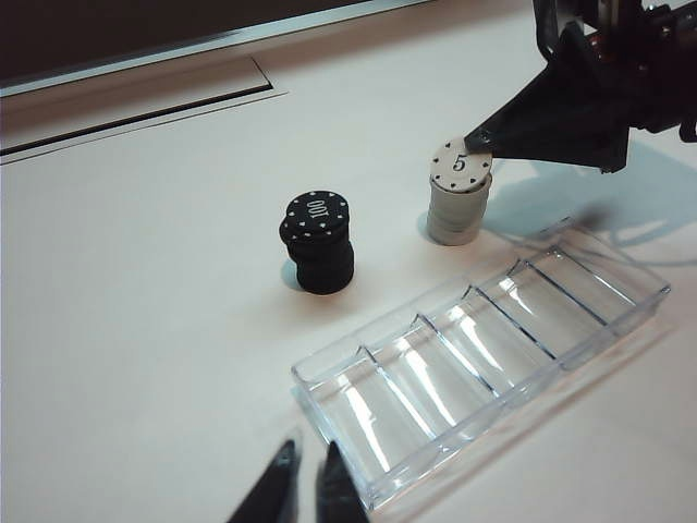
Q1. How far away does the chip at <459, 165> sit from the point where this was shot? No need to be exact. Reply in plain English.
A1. The chip at <459, 165> has a depth from the camera of 317 mm.

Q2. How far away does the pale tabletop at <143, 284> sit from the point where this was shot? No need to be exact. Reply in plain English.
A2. The pale tabletop at <143, 284> has a depth from the camera of 334 mm.

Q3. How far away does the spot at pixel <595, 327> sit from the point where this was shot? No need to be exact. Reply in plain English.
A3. The spot at pixel <595, 327> has a depth from the camera of 289 mm.

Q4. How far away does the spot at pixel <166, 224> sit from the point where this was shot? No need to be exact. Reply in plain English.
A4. The spot at pixel <166, 224> has a depth from the camera of 379 mm.

